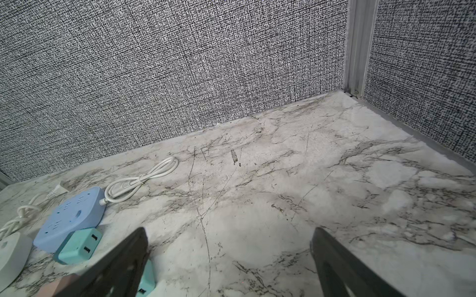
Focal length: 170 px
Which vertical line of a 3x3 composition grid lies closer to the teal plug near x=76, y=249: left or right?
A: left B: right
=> A
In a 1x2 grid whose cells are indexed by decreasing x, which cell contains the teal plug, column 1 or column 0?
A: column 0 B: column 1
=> B
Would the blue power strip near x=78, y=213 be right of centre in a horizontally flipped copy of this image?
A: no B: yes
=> B
